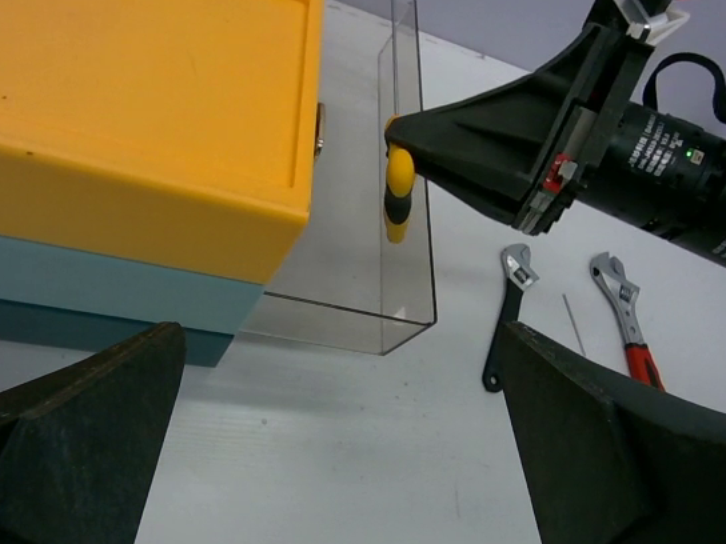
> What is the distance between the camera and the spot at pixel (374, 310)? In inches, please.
19.3 in
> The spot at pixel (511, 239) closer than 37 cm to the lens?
no
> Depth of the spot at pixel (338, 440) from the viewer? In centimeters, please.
42.1 cm
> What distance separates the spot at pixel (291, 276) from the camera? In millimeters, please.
471 mm
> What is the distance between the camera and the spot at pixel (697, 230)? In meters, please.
0.248 m
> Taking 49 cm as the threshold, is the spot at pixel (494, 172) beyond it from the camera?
no
